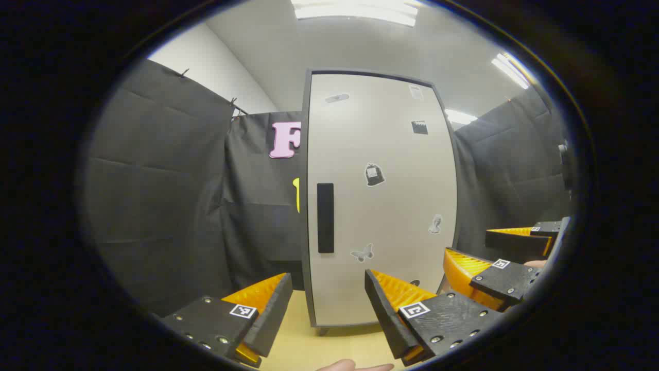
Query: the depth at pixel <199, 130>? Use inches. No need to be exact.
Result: 32 inches
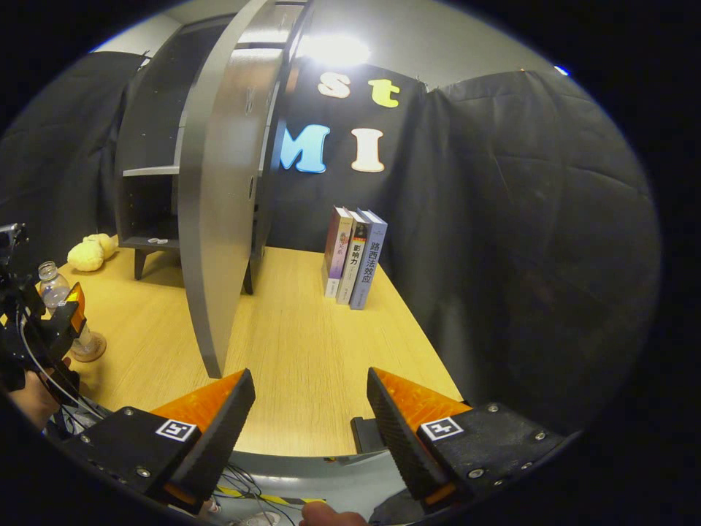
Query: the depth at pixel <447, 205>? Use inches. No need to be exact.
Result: 36 inches
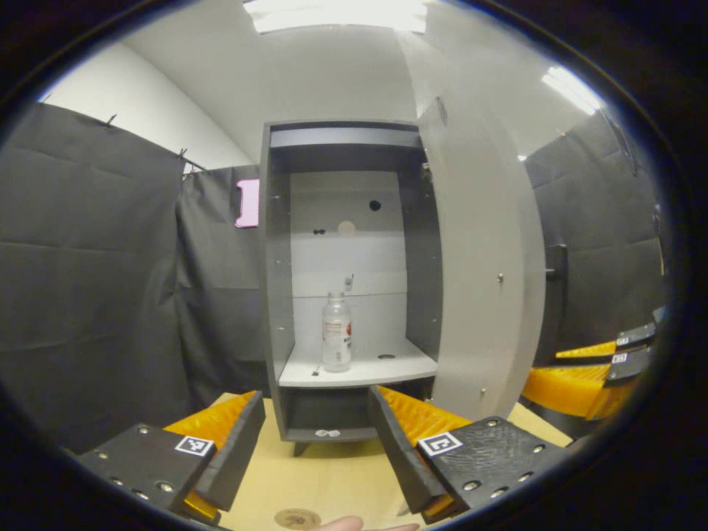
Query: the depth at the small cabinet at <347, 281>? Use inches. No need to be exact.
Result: 29 inches
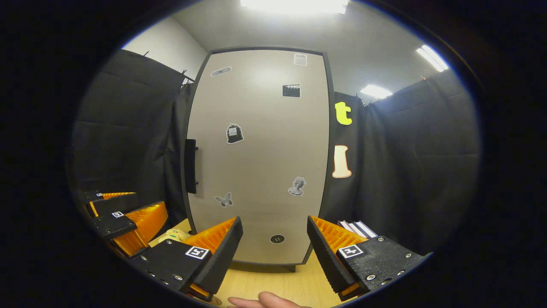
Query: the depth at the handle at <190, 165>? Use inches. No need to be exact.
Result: 12 inches
